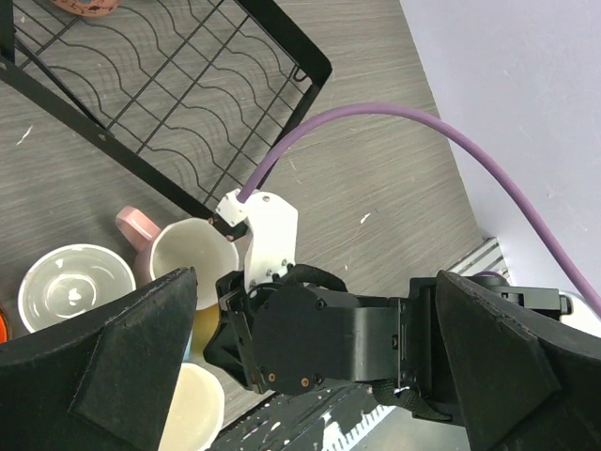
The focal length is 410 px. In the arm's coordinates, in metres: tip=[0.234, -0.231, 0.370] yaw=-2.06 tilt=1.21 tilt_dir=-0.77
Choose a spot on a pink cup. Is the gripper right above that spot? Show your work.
Pink cup: pixel (182, 246)
Spot straight below the gripper: (124, 310)
Offset right in the picture ~ 0.026 m
Offset up in the picture ~ 0.056 m
Picture right, in the arm's axes = (cos(yaw), sin(yaw)) = (cos(-2.06), sin(-2.06)) = (-0.470, -0.883)
Picture up, in the arm's axes = (-sin(yaw), cos(yaw)) = (0.883, -0.470)
Move = offset right * picture right + offset up * picture up = 0.026 * (-0.470, -0.883) + 0.056 * (0.883, -0.470) = (0.037, -0.049) m
Target = tip + move = (0.234, -0.231) + (0.037, -0.049) = (0.271, -0.280) m
Distance to move = sqrt(0.037**2 + (-0.049)**2) = 0.061 m
Lined up (within 0.02 m)? 0.061 >= 0.02, so no
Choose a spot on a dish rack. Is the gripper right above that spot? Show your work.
Dish rack: pixel (182, 80)
Spot straight below the gripper: (124, 310)
Offset right in the picture ~ 0.028 m
Offset up in the picture ~ 0.269 m
Picture right, in the arm's axes = (cos(yaw), sin(yaw)) = (cos(-2.06), sin(-2.06)) = (-0.470, -0.883)
Picture up, in the arm's axes = (-sin(yaw), cos(yaw)) = (0.883, -0.470)
Move = offset right * picture right + offset up * picture up = 0.028 * (-0.470, -0.883) + 0.269 * (0.883, -0.470) = (0.224, -0.151) m
Target = tip + move = (0.234, -0.231) + (0.224, -0.151) = (0.458, -0.382) m
Distance to move = sqrt(0.224**2 + (-0.151)**2) = 0.270 m
Lined up (within 0.02 m)? 0.270 >= 0.02, so no
